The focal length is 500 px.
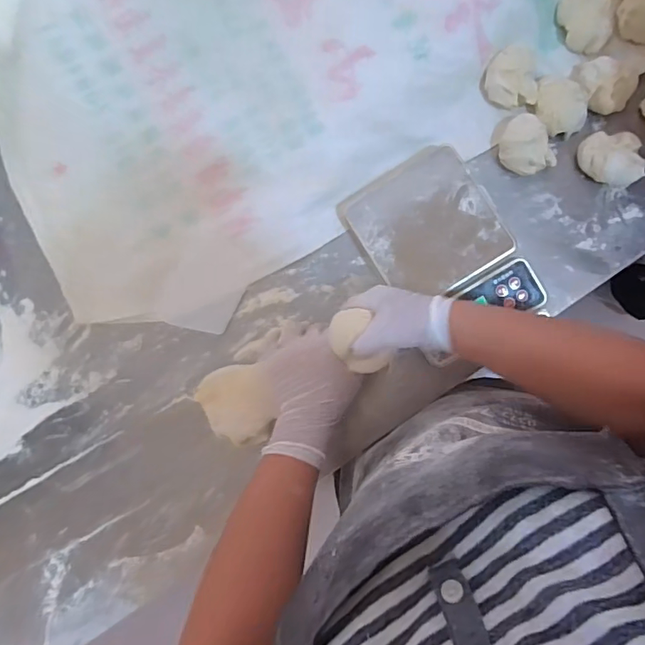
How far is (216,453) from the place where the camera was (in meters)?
0.622

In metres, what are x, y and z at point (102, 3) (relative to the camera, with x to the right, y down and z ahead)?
(-0.262, -0.388, 0.621)

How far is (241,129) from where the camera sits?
0.604 meters

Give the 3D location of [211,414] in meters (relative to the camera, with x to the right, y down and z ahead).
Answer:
(-0.119, 0.100, 0.581)

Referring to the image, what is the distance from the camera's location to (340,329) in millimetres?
487

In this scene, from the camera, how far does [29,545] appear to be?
676mm

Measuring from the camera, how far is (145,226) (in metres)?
0.645

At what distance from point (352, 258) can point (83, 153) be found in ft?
1.191

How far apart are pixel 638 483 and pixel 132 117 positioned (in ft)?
2.180

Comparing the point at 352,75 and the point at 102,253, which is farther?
the point at 102,253

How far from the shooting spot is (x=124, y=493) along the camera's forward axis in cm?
66.0

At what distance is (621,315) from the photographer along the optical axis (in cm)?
132.9

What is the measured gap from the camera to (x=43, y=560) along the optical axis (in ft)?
2.199

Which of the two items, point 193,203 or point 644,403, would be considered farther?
point 193,203

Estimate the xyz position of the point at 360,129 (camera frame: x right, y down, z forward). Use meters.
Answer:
(0.046, -0.223, 0.557)

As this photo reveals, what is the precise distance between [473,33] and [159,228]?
17.32 inches

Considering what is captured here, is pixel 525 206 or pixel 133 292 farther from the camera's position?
pixel 133 292

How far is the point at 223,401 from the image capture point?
1.882ft

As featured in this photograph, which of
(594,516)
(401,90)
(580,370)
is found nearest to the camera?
(594,516)

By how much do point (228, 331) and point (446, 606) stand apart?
1.458 ft

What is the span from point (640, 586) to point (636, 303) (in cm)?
113.3

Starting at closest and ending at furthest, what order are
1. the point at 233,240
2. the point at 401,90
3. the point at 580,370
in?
the point at 580,370 → the point at 401,90 → the point at 233,240

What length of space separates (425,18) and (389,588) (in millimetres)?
546
